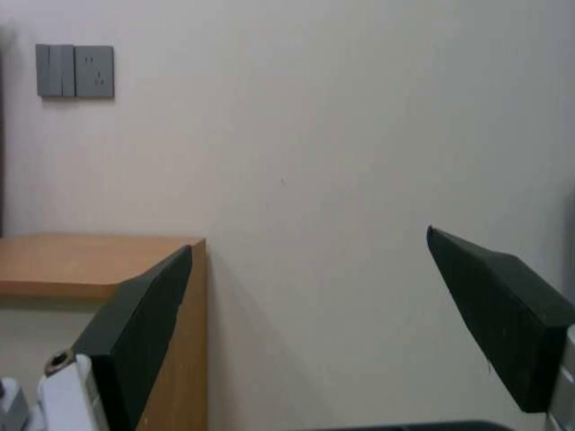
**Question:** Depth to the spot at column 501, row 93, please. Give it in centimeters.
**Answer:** 67.4 cm.

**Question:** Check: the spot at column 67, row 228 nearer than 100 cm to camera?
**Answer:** Yep.

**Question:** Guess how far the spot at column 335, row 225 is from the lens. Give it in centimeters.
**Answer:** 69.7 cm.

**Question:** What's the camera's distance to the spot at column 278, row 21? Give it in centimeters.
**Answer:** 67.3 cm.

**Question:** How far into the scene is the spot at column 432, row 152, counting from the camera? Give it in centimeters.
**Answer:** 68.5 cm.

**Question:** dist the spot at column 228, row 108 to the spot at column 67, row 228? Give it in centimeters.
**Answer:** 44.4 cm.

